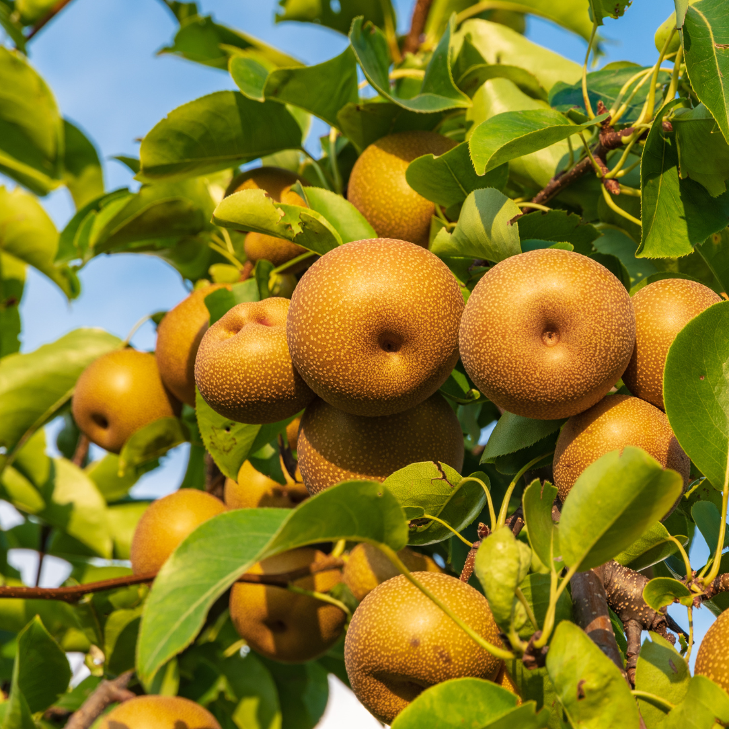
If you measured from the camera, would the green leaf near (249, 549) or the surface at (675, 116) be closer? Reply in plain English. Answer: The green leaf near (249, 549) is in front.
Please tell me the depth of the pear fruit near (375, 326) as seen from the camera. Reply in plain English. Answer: Roughly 56.5 cm from the viewpoint.
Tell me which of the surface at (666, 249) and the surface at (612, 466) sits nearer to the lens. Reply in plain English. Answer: I'd say the surface at (612, 466).
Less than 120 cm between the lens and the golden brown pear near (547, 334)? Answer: yes
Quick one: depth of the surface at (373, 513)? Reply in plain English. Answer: I'd estimate 48.8 cm.
